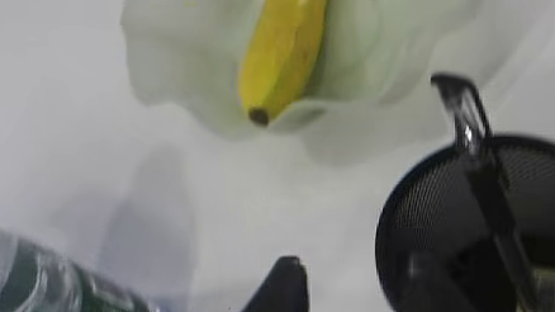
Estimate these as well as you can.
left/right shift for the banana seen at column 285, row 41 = 1.2 inches left
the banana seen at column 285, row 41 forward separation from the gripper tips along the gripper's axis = 9.9 inches
